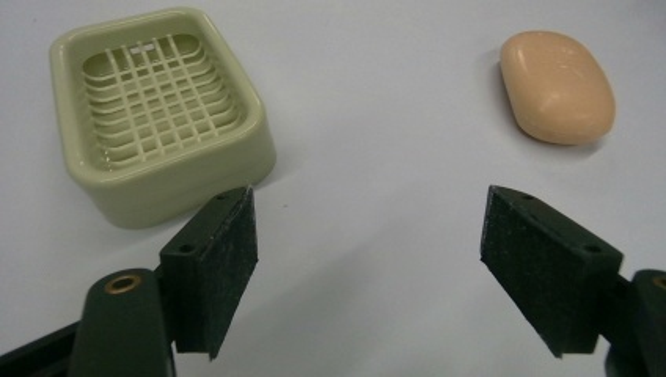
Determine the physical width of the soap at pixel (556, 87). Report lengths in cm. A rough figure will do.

6 centimeters wide.

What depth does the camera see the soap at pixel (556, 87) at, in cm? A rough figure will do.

Around 19 centimeters.

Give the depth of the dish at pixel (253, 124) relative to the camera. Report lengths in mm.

About 152 millimeters.

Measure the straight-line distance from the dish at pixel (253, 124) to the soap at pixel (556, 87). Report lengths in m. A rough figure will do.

Around 0.16 meters.

